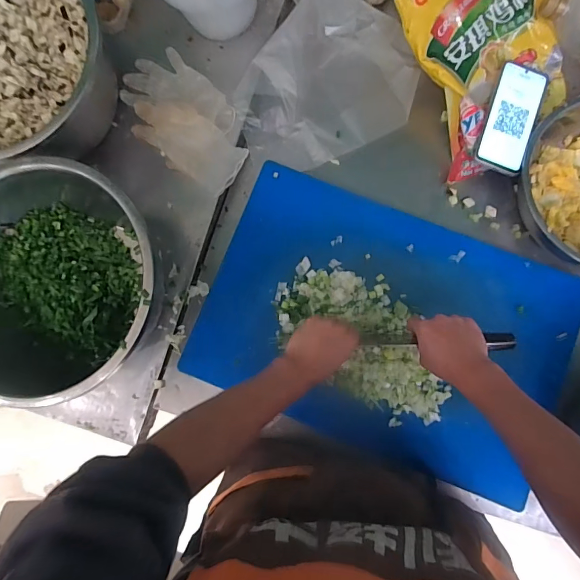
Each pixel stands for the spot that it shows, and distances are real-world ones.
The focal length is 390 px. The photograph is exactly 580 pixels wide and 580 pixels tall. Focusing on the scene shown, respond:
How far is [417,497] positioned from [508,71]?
0.625 meters

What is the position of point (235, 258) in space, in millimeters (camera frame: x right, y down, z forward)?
(-81, -47, 611)

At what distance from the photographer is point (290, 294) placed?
60.1 cm

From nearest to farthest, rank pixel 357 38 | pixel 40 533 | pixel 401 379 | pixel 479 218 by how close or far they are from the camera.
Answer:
pixel 40 533 → pixel 401 379 → pixel 479 218 → pixel 357 38

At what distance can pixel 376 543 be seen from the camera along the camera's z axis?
0.255m

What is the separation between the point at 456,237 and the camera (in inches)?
23.66

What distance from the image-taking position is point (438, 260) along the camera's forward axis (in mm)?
596

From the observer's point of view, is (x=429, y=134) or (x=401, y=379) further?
(x=429, y=134)

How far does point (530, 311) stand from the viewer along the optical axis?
565 millimetres

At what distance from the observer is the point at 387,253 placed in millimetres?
602

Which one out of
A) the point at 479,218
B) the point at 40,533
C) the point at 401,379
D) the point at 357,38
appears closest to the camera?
the point at 40,533

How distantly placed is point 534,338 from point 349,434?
31.0 centimetres

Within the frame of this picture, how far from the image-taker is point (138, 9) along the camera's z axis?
69.4cm

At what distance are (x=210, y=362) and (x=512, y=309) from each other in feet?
1.523

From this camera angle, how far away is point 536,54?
595 mm

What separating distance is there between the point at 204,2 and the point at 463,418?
714mm

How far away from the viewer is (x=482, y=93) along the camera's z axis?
0.604m

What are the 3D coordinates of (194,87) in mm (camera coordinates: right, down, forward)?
(-147, -316, 641)

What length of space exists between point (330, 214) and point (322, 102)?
0.197 m

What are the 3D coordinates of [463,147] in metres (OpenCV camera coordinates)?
(0.271, -0.220, 0.602)

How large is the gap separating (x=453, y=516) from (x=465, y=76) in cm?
62.9

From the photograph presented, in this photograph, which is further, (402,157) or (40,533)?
(402,157)
